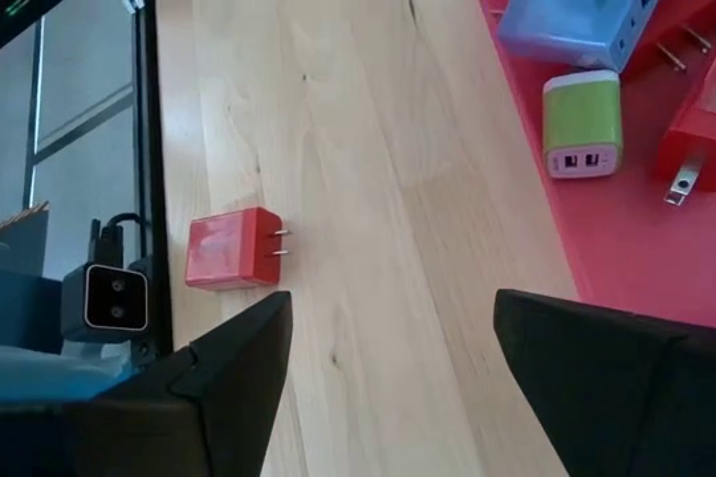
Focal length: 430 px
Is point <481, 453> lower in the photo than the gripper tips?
Yes.

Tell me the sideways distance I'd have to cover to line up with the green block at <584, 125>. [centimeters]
For the green block at <584, 125>: 8.9 centimeters right.

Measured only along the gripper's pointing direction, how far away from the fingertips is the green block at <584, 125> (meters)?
It's 0.100 meters.

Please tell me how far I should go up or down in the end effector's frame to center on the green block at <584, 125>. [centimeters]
Move 3.6 centimeters up.

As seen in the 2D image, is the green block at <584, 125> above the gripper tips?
Yes.

